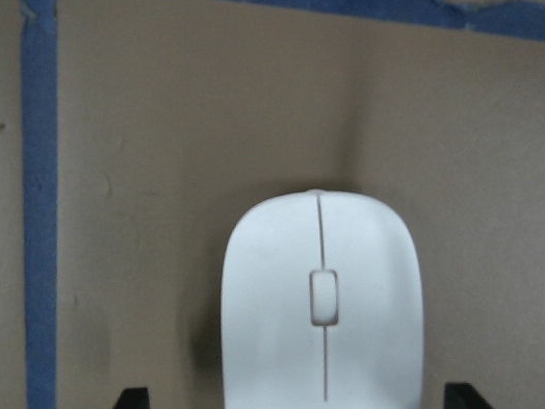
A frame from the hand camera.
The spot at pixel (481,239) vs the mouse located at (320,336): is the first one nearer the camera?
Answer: Nope.
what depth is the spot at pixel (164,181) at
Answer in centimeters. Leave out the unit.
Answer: 14.5
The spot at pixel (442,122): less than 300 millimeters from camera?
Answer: Yep.
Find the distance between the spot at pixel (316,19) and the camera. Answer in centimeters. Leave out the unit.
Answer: 13.6
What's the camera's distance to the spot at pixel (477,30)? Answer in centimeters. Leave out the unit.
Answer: 13.9
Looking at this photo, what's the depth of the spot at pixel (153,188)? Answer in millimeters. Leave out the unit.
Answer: 145
